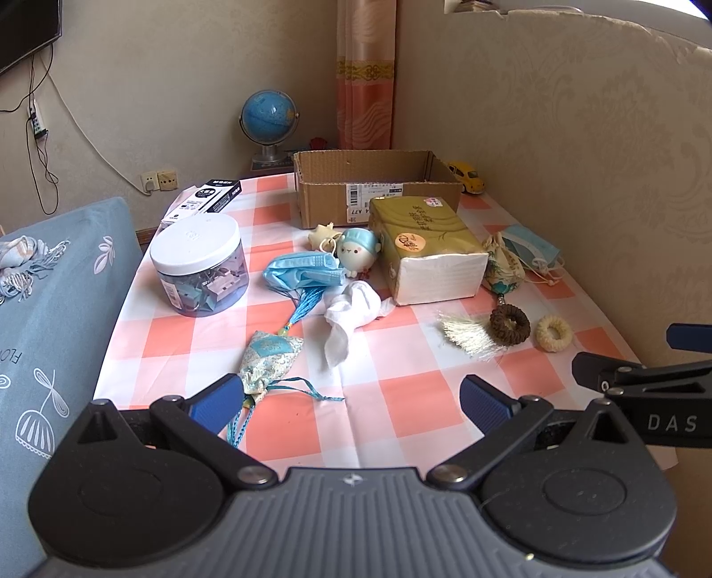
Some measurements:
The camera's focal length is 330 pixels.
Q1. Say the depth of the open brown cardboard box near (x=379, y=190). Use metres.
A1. I'd say 0.415 m.

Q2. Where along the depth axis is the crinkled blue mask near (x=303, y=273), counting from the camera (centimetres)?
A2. Somewhere near 33.5 cm.

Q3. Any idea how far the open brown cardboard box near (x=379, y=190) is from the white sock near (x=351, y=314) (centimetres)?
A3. My estimate is 21.0 cm.

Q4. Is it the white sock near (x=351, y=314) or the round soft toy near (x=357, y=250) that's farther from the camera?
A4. The round soft toy, I'd say.

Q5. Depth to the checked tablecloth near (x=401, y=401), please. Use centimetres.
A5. 25.4 cm, roughly.

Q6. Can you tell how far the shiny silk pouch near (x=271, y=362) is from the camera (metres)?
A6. Estimated at 0.255 m.

